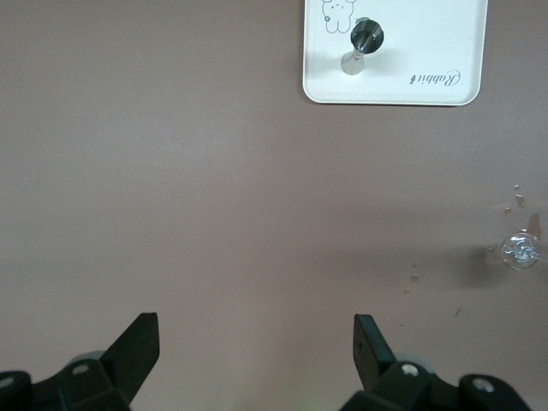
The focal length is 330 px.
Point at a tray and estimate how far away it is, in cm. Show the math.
Location: (427, 51)
Endpoints: (303, 53), (483, 53)
Span in the image = 483 - 303 = 180 px
Real span ≈ 31.2 cm
Distance from the camera = focal length × real span / span in the image = 330 × 31.2 / 180 = 57.2 cm
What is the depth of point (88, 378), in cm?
10.1
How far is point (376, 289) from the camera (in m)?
0.629
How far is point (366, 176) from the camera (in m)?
0.605
